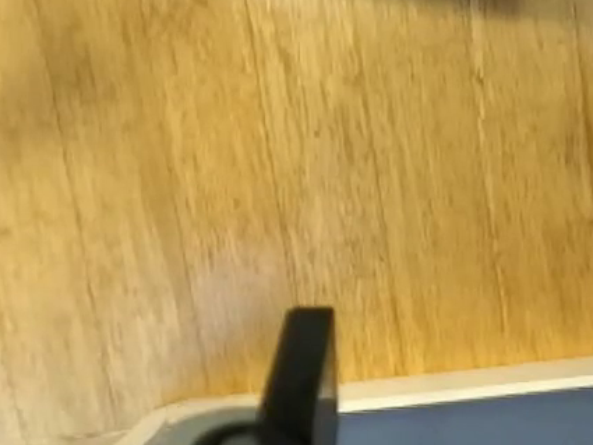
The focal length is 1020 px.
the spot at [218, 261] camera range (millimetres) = 1378
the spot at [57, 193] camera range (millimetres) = 1413
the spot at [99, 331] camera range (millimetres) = 1436
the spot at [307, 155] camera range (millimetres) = 1323
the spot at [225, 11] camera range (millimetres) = 1311
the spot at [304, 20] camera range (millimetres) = 1290
